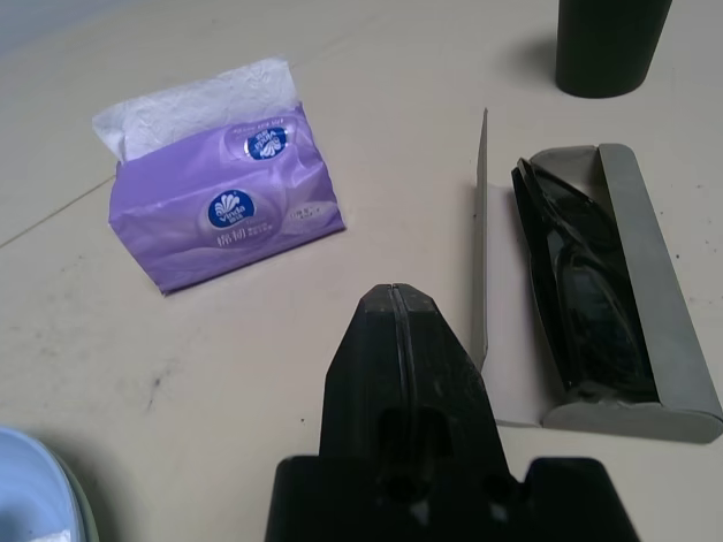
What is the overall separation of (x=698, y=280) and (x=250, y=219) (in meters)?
0.22

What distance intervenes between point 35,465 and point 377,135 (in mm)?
285

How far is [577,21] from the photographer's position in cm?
28.9

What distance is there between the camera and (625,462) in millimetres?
163

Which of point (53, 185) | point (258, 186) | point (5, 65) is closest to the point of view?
point (258, 186)

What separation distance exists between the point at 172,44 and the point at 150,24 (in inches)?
5.35

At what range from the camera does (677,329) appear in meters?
0.17

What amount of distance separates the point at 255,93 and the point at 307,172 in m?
0.06

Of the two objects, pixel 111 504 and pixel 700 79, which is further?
pixel 700 79

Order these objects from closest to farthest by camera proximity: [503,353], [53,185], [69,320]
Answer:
[503,353] → [69,320] → [53,185]

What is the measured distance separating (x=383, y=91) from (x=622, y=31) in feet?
0.59

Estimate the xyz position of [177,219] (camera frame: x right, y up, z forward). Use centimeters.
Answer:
(-9.7, 2.7, 23.7)

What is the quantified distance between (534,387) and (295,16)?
0.55 meters

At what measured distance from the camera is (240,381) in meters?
0.22

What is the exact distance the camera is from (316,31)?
51.7 cm

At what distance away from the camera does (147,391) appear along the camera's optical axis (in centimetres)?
22.9

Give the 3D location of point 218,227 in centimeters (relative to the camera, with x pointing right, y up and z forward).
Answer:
(-7.8, 2.4, 24.6)

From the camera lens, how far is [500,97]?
0.34 meters

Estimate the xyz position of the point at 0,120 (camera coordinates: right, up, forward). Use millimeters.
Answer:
(-438, 183, 543)

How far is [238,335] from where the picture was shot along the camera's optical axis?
0.24 metres

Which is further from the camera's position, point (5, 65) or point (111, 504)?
point (5, 65)

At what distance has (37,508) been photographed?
0.18 meters

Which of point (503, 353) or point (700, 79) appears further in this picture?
point (700, 79)
